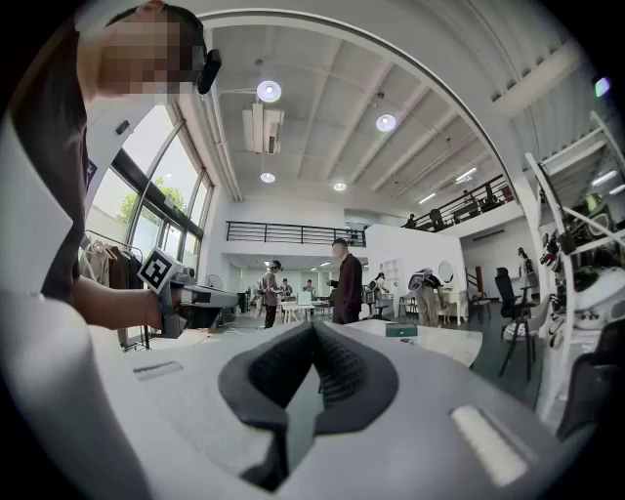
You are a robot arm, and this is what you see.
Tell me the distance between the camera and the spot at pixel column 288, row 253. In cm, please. roughly 610 cm
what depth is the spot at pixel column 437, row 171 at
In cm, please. roughly 583 cm
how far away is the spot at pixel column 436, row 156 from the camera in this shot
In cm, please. roughly 499 cm
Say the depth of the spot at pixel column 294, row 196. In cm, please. roughly 695 cm
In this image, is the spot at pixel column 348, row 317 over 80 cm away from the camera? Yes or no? yes
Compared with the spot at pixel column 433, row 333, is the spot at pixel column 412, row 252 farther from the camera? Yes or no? yes
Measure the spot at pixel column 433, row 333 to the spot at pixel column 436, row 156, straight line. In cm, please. roughly 799 cm
